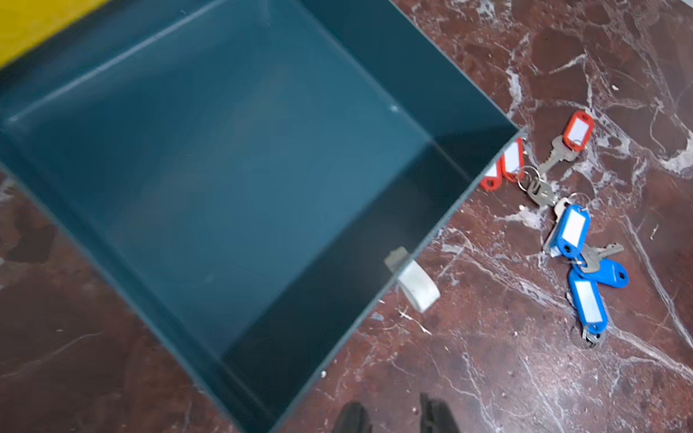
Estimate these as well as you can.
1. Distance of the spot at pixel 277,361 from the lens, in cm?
20.2
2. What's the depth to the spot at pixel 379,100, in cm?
25.9
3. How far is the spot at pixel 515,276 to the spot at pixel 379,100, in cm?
16.6
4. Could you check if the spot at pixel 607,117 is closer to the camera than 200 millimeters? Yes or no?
no
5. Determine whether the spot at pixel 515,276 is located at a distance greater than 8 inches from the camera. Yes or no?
yes
